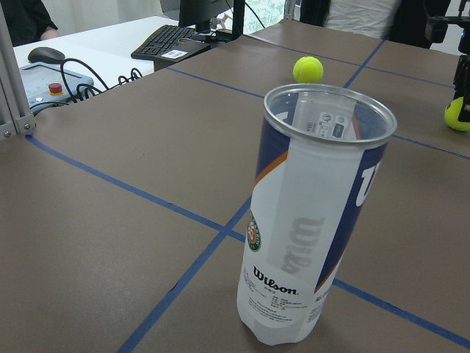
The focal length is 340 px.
Wider than 10 cm? I mean the can.
=> No
dist the yellow-green tennis ball at pixel x=452, y=110 to the can at pixel x=328, y=162? Answer in centimetres. Roughly is fine. Use a full sentence.
=> The vector from the yellow-green tennis ball at pixel x=452, y=110 to the can at pixel x=328, y=162 has a length of 64 cm.
Find the depth of the can. Answer in centimetres. Roughly is fine. Use a full sentence.
=> Measured from the camera, the can is 18 cm away.
